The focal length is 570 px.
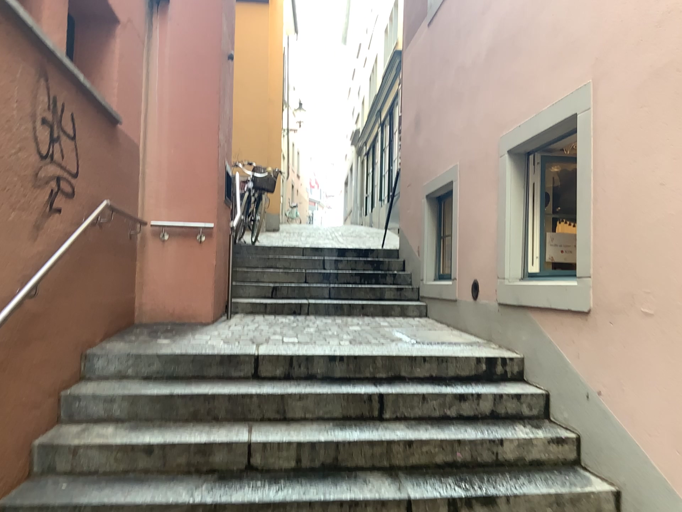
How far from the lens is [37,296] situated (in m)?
2.67

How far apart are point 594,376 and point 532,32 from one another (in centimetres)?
222

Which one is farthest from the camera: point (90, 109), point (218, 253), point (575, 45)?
point (218, 253)

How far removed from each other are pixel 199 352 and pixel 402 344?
139 cm

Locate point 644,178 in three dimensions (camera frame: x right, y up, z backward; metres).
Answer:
(1.39, 0.35, -2.56)

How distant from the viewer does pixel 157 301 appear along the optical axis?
476 cm

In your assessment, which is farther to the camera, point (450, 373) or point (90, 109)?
point (450, 373)

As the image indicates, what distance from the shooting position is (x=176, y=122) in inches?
189

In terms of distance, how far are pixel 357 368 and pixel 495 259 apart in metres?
1.41

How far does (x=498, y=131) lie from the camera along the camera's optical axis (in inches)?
165

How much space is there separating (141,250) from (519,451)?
3.27 metres

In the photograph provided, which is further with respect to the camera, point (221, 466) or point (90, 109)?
point (90, 109)

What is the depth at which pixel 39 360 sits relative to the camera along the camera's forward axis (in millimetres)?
2729

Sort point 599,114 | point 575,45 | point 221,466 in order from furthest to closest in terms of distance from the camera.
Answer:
point 575,45
point 599,114
point 221,466

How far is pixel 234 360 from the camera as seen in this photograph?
3.54m

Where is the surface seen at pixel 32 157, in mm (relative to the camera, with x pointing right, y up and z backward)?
(-1382, 450, -2594)

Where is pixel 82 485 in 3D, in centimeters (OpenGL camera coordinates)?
(-114, -103, -257)

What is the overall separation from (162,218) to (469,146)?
2.65 meters

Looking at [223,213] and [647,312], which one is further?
[223,213]

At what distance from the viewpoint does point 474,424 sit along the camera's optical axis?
3.22 meters

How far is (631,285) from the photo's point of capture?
104 inches

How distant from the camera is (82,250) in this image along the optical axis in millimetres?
3320

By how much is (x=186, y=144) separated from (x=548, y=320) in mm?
3209
